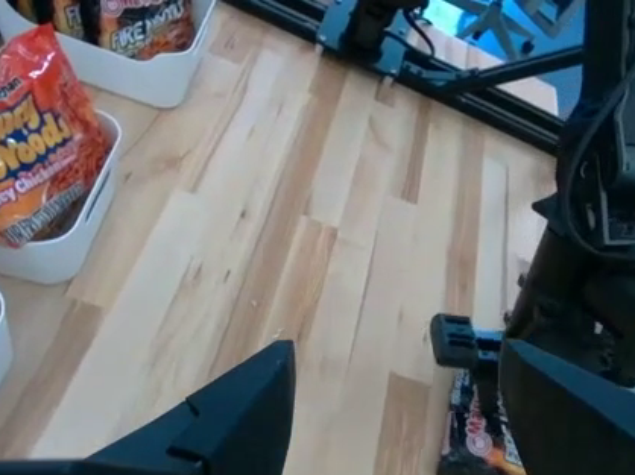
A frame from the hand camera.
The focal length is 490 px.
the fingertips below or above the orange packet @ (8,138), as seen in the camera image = below
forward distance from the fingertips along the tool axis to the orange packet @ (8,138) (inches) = 10
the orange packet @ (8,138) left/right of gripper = left
